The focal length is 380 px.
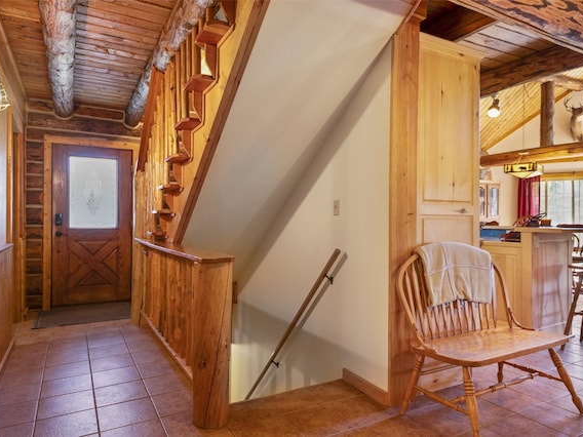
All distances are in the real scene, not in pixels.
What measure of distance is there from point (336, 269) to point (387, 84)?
1269 millimetres

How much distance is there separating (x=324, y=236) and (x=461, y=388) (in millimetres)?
1348

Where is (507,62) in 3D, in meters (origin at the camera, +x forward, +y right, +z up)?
(3.61, 2.03, 1.48)

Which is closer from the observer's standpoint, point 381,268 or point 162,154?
point 381,268

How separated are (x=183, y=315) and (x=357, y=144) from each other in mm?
1706

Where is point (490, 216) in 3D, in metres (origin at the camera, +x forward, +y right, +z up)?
(10.55, 5.47, 0.04)

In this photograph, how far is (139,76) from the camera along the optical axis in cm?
407

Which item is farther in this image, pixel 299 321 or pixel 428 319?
pixel 299 321

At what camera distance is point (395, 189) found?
7.28ft

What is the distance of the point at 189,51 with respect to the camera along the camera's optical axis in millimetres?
2882

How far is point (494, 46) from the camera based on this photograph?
10.7 feet

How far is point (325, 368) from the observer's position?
284 centimetres

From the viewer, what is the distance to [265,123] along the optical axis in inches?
99.6

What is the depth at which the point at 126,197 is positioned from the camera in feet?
17.1

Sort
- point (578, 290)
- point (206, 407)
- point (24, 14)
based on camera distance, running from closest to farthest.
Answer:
point (206, 407) → point (24, 14) → point (578, 290)

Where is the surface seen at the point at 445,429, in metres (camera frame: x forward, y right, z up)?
(1.98, 0.80, -1.09)

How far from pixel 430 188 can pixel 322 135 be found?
851mm

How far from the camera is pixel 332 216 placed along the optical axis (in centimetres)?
279

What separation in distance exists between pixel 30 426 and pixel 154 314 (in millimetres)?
1575

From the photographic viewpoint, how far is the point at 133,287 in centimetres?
401

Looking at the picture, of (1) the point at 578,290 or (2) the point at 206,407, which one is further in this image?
(1) the point at 578,290

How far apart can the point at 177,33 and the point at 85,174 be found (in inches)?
121

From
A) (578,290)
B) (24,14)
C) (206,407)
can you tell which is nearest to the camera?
(206,407)
